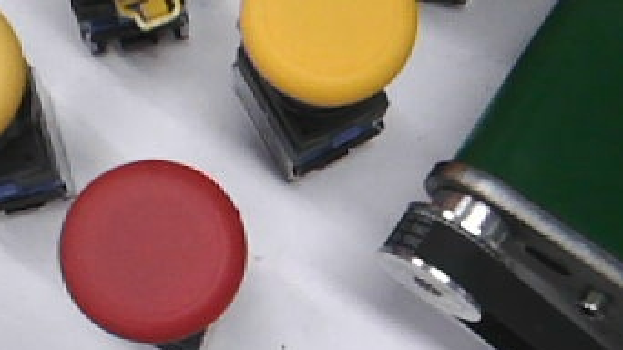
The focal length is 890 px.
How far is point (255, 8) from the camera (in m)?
0.191
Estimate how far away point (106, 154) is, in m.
0.260
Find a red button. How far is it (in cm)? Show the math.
Pixel: (155, 236)
Edge pixels: (68, 217), (239, 285)
Apparent span = sqrt((239 - 68)^2 + (285 - 217)^2) = 184 px
Physical span: about 3.7 cm
Distance from the camera = focal length * physical span / apparent span = 890 * 3.7 / 184 = 17.9 cm
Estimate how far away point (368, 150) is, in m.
0.266
